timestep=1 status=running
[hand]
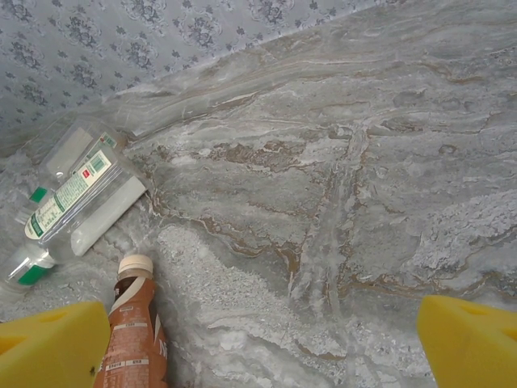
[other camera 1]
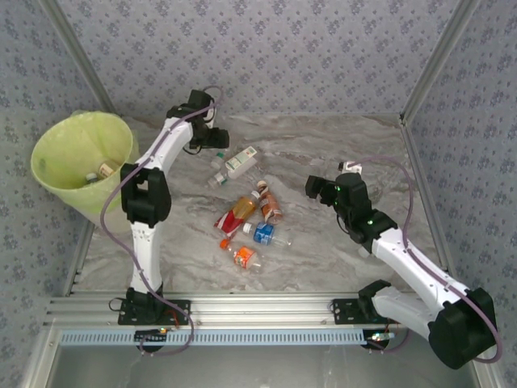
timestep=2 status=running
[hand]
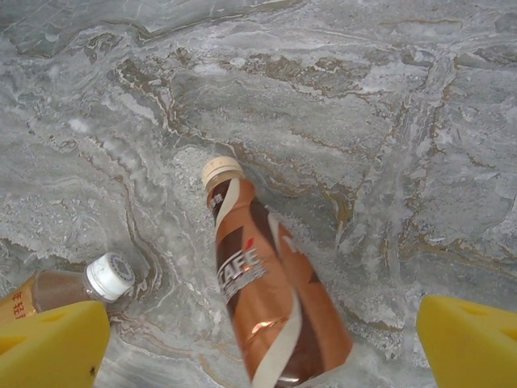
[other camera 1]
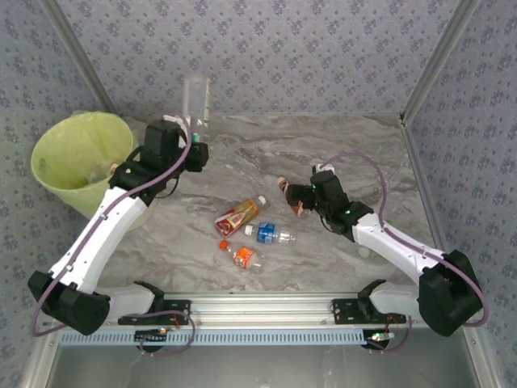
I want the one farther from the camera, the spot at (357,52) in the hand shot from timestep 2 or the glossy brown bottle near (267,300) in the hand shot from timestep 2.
spot at (357,52) in the hand shot from timestep 2
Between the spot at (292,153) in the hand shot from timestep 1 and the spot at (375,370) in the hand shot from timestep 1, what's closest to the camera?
spot at (375,370) in the hand shot from timestep 1
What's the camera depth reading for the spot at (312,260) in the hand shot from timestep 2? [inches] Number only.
8.9
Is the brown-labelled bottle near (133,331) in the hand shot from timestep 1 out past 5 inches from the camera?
yep
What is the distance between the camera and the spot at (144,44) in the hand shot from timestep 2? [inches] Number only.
14.5
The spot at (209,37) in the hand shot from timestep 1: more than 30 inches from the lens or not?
nope
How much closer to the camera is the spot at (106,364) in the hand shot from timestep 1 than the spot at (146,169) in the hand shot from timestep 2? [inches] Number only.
2.5
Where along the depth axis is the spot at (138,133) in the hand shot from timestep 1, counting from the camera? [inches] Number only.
18.4
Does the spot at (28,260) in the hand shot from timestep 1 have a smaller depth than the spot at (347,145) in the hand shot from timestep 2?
nope
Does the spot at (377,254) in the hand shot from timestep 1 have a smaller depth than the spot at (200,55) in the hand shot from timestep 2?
yep
